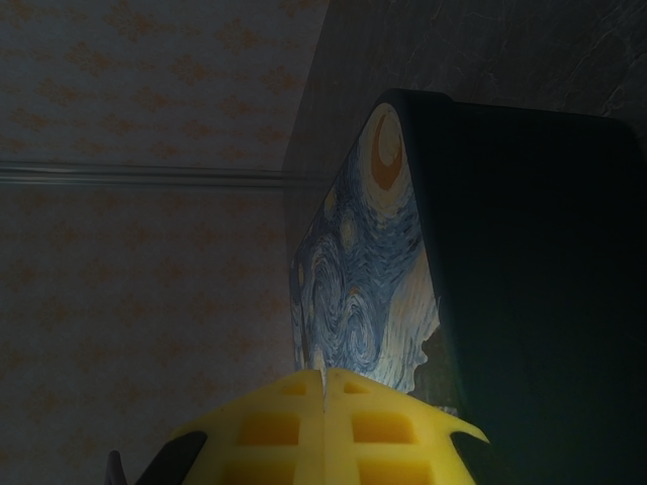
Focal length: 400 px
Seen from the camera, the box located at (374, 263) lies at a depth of five inches.
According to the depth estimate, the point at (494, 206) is four inches from the camera.
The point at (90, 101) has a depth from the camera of twenty-three inches.
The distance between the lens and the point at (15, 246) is twenty-seven inches.
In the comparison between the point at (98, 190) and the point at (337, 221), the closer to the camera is the point at (337, 221).
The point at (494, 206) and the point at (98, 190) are thirty-three inches apart.
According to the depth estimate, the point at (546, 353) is three inches from the camera.
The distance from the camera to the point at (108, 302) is twenty-eight inches.
